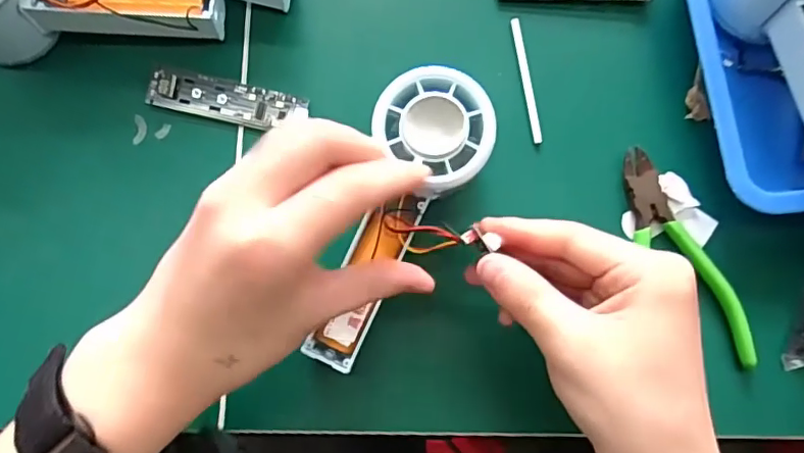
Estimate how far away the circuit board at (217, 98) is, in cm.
32.5
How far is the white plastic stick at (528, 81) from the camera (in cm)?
33.1
